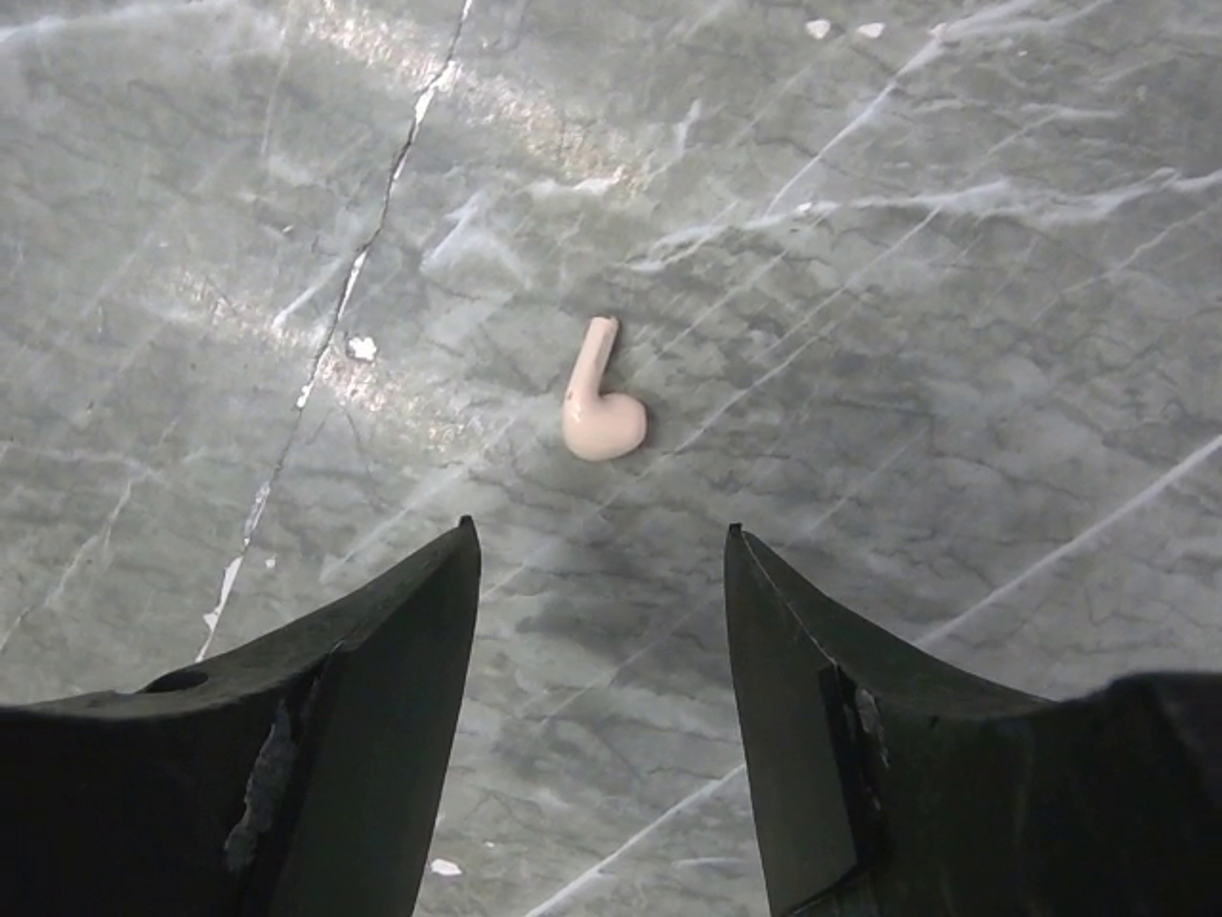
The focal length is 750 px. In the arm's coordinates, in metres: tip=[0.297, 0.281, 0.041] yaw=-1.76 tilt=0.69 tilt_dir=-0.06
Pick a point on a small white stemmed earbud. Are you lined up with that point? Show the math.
Small white stemmed earbud: at (604, 425)
Going straight down, the gripper lands at: (617, 506)
Offset right in the image ≈ -0.003 m
Offset up in the image ≈ 0.020 m
Image right, in the arm's axes = (cos(yaw), sin(yaw)) = (cos(-1.76), sin(-1.76)) = (-0.188, -0.982)
Image up, in the arm's axes = (-sin(yaw), cos(yaw)) = (0.982, -0.188)
Move = offset right * image right + offset up * image up = -0.003 * (-0.188, -0.982) + 0.020 * (0.982, -0.188) = (0.020, -0.001) m
Goal = tip + move = (0.297, 0.281) + (0.020, -0.001) = (0.317, 0.280) m
Length of the move = sqrt(0.020^2 + (-0.001)^2) = 0.02002 m
Lined up (within 0.02 m)? 0.02002 >= 0.02, so no
